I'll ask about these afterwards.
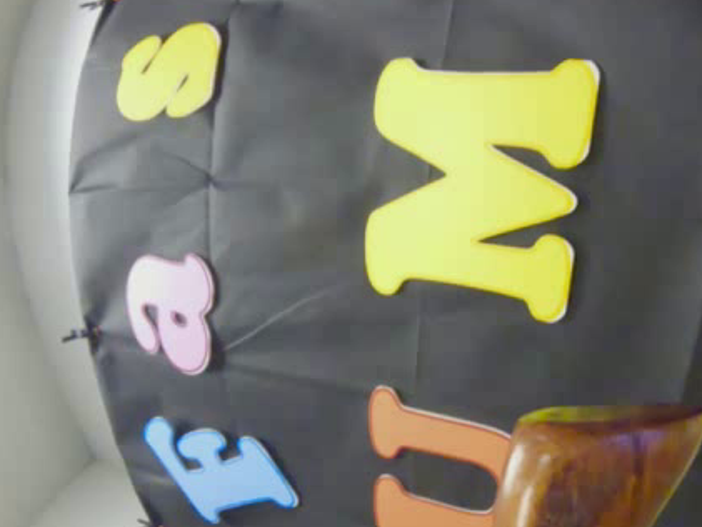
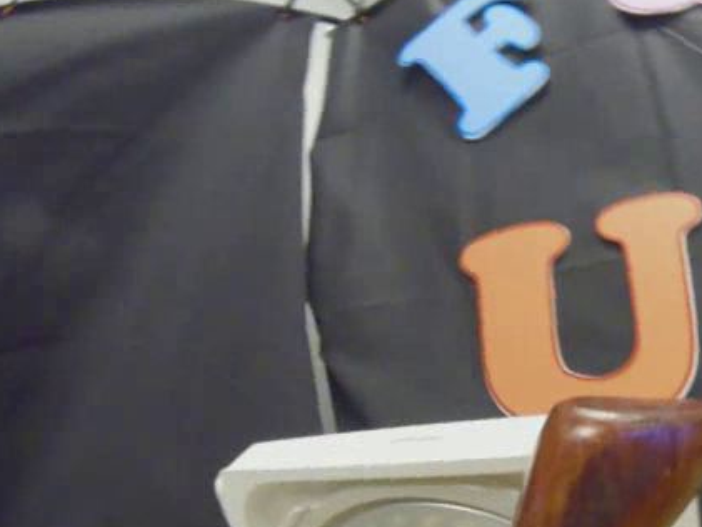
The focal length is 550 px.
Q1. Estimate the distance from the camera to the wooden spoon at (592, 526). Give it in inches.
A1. Somewhere near 2.5 inches.

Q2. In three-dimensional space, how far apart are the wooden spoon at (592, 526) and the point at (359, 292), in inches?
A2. About 33.0 inches.

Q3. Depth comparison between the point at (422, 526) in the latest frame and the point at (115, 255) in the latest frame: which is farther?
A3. That would be the point at (115, 255) in the latest frame.

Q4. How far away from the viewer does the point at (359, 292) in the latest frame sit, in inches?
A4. Close to 35.4 inches.

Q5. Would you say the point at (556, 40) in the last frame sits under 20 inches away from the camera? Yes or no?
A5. No.

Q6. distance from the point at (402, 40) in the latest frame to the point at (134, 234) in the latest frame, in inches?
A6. Just about 24.4 inches.

